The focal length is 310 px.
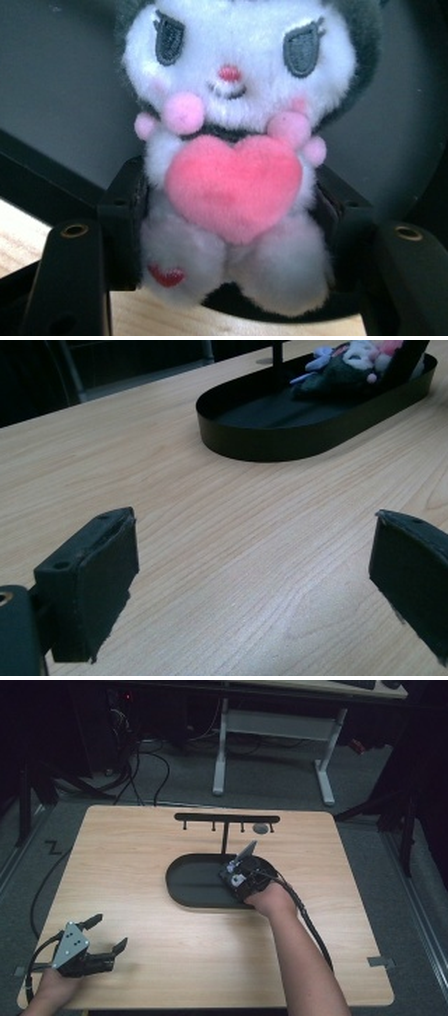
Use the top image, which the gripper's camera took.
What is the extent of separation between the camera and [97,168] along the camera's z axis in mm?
116

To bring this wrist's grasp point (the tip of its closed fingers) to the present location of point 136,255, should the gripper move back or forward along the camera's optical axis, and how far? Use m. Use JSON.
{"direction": "back", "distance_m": 0.040}

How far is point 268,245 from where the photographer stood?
0.066m

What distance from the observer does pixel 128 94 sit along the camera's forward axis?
11.5 cm

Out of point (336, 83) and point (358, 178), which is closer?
point (336, 83)

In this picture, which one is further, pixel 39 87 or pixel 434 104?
pixel 434 104

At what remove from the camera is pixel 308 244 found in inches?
2.78

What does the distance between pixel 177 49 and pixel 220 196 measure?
31 mm

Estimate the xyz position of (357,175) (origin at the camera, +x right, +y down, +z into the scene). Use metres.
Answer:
(0.056, 0.003, 0.134)

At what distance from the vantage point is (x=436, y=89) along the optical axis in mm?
135

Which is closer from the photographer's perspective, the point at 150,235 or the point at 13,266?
the point at 150,235

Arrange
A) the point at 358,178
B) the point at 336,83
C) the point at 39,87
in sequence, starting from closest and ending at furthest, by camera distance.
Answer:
the point at 336,83
the point at 39,87
the point at 358,178

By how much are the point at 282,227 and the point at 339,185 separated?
26 millimetres

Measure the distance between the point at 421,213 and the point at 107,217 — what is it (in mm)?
126

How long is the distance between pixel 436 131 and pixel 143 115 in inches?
4.92

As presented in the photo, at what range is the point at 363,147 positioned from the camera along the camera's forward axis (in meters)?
0.133

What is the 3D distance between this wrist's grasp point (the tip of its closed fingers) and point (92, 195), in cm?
5.1

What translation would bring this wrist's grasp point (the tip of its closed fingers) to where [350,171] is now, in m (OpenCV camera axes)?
(0.054, -0.005, 0.020)

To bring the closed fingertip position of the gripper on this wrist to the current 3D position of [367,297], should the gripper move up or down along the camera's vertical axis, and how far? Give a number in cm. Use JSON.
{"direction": "down", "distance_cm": 2.3}

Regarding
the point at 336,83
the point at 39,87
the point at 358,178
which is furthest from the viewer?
the point at 358,178

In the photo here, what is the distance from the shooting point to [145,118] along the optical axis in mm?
77

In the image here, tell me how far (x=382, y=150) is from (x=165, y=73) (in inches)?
4.22

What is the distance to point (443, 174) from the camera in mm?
133

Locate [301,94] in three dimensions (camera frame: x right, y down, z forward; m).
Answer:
(0.015, -0.015, 0.062)

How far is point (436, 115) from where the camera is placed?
13.6cm

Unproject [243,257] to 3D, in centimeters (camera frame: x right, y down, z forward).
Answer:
(0.4, 1.9, 6.7)

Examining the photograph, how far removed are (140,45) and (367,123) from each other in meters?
0.104
